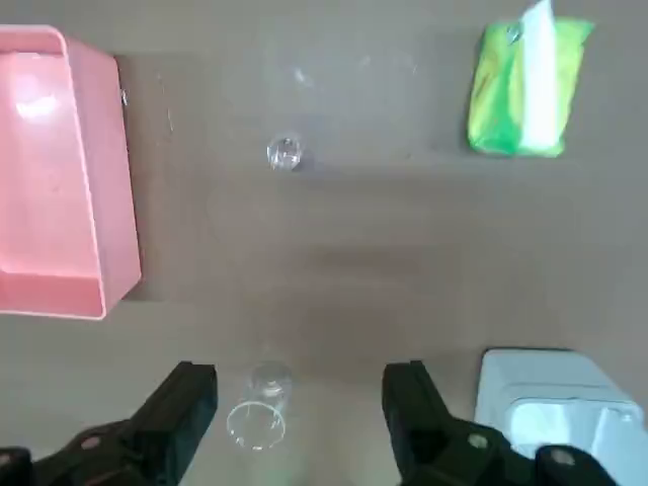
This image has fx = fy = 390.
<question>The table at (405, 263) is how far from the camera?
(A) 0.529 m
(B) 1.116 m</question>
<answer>A</answer>
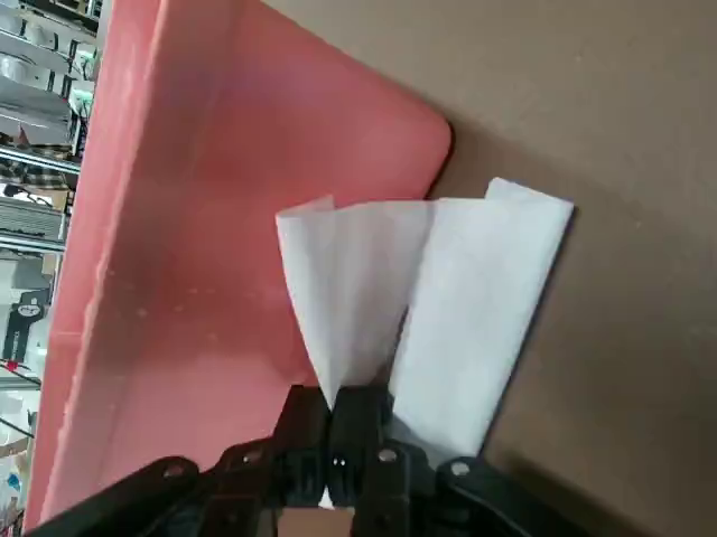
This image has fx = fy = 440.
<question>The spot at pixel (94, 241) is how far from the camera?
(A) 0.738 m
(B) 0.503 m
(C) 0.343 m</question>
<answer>C</answer>
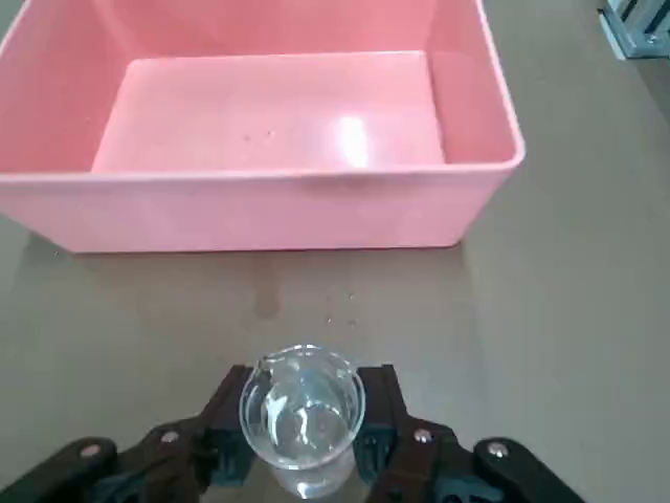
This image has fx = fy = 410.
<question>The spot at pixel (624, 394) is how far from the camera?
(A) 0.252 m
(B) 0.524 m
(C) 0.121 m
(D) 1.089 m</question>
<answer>A</answer>
